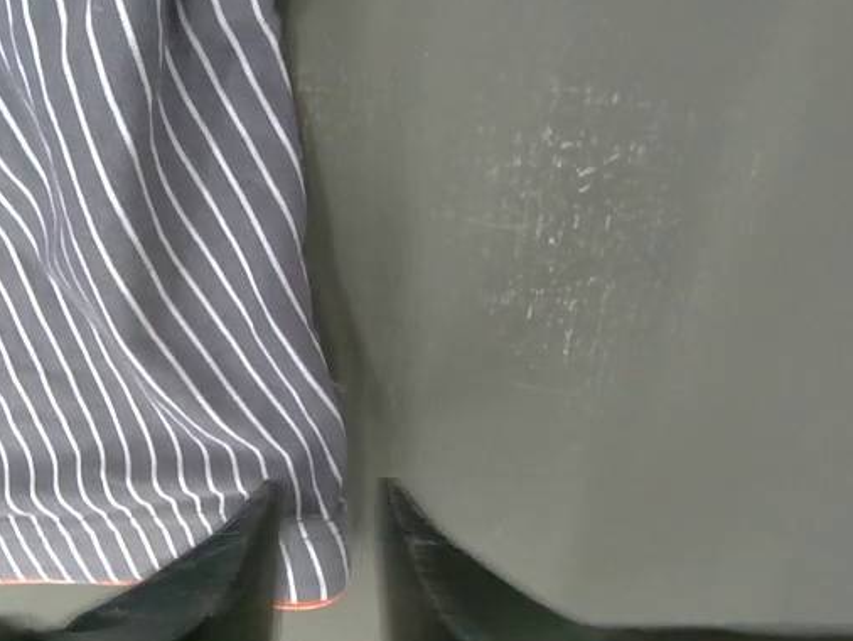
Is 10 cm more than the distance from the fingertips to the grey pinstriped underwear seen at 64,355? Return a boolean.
true
